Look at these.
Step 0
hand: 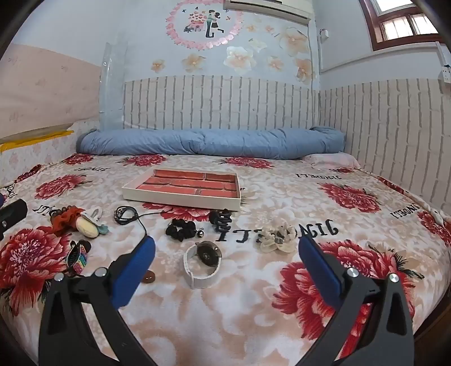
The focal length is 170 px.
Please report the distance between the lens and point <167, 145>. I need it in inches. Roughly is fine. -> Point <167, 145> sits about 40 inches away.
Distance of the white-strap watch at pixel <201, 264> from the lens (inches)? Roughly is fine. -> The depth is 10 inches.
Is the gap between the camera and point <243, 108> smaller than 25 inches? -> No
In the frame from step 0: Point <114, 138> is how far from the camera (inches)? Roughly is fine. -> Maybe 39 inches.
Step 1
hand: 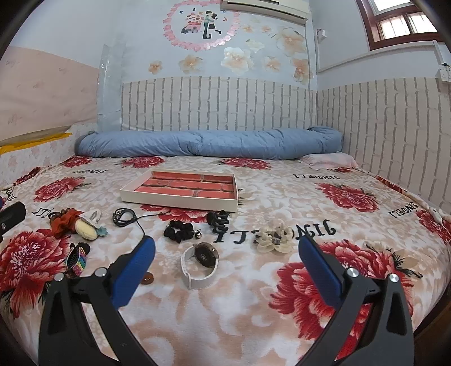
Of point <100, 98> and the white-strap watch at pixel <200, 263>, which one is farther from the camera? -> I think point <100, 98>.
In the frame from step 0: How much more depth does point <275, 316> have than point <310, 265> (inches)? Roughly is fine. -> Just about 3 inches.
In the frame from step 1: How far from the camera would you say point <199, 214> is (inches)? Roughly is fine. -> Maybe 16 inches.
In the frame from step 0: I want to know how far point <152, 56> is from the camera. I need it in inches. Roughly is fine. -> 45 inches.
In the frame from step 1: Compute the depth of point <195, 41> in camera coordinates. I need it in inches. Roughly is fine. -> Point <195, 41> sits about 44 inches away.
